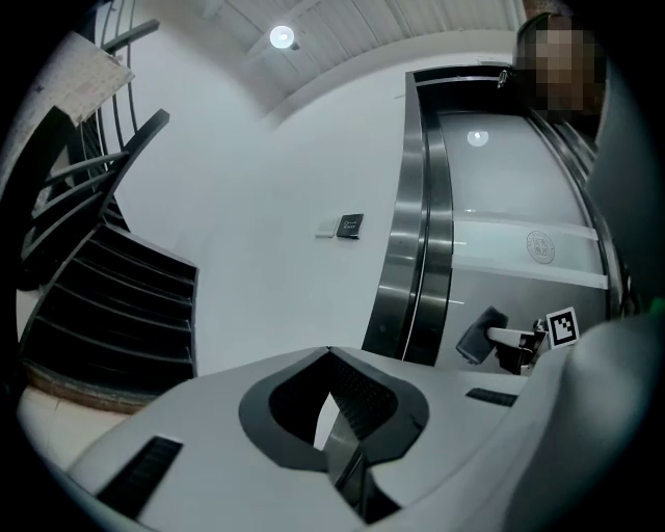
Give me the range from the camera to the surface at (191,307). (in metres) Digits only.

1.099

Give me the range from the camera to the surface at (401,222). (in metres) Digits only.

0.402

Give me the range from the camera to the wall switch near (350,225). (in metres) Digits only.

0.537

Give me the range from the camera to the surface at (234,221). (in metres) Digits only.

1.179

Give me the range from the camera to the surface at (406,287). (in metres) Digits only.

0.332

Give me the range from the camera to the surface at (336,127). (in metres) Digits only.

1.068

